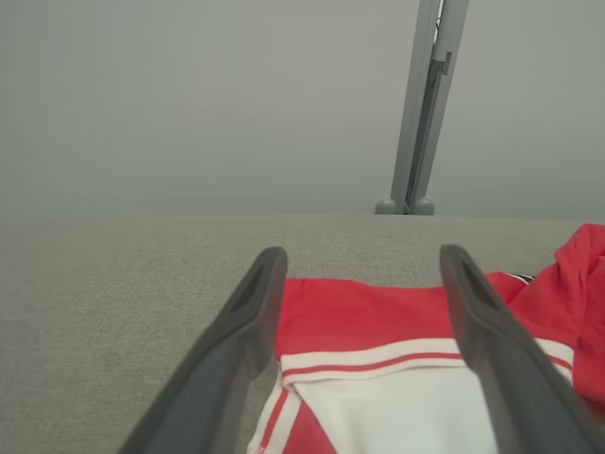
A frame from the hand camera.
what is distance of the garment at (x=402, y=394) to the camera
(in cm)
19.2
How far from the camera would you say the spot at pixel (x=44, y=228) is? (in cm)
41.6
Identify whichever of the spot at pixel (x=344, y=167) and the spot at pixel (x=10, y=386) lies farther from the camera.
spot at pixel (x=344, y=167)
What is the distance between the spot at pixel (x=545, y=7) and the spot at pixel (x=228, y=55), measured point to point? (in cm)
48.8
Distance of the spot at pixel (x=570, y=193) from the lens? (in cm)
69.2
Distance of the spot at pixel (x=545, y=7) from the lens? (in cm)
52.9
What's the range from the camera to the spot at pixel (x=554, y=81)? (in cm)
58.4
